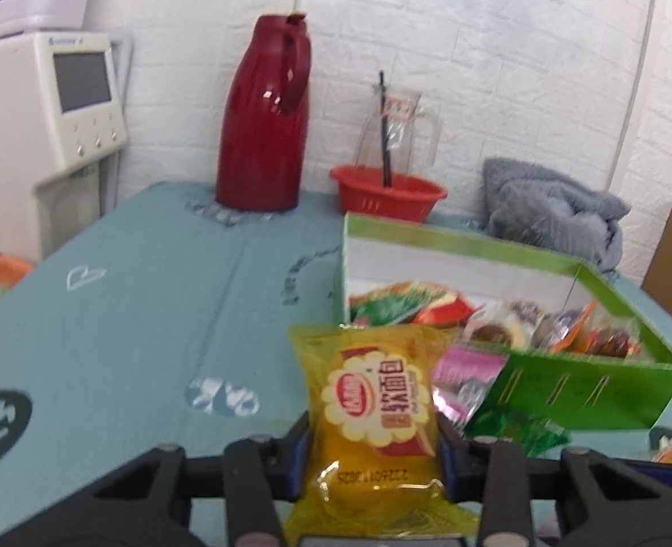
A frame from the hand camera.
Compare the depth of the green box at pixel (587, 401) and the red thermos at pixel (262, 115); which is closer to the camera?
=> The green box.
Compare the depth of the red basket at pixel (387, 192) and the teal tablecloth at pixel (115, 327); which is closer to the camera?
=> The teal tablecloth.
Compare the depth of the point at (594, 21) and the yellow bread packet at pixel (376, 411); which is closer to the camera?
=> The yellow bread packet at pixel (376, 411).
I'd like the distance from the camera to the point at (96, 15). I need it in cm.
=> About 58.6 cm.
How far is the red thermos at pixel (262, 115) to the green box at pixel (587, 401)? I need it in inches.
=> About 20.8 in.
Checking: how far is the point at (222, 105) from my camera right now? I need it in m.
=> About 0.681 m.
